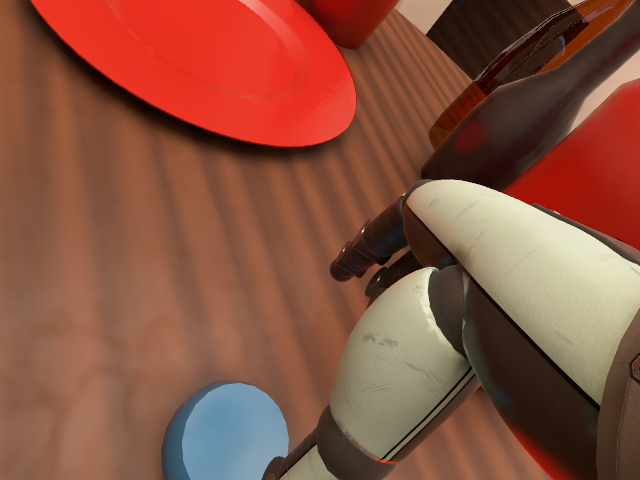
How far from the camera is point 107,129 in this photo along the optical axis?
31.0cm

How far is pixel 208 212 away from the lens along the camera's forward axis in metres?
0.317

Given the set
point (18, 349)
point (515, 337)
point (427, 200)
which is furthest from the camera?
point (18, 349)

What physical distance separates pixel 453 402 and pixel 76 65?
1.227ft

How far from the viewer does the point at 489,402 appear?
1.199 ft

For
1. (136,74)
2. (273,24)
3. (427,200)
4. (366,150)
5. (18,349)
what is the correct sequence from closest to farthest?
(427,200)
(18,349)
(136,74)
(366,150)
(273,24)

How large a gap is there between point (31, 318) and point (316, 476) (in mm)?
191

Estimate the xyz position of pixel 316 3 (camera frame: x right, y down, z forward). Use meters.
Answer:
(-0.005, -0.335, 0.575)

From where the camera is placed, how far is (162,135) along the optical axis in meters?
0.336

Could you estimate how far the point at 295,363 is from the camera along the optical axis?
0.286 m

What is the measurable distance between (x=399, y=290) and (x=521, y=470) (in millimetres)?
343

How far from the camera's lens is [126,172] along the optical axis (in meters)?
0.298

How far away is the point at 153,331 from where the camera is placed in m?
0.247

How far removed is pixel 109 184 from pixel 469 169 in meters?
0.369

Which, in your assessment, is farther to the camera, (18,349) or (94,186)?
(94,186)

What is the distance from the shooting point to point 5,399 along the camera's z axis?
0.195m

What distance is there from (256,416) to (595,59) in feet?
1.423

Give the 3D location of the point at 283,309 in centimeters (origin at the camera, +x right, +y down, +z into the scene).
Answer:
(-2.7, 5.2, 30.5)

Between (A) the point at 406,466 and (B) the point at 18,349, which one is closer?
(B) the point at 18,349

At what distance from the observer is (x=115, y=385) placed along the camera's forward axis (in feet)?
0.726

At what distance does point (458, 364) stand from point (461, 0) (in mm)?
1890

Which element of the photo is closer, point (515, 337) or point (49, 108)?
point (515, 337)

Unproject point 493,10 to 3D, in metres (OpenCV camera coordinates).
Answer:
(0.647, -0.856, 1.516)
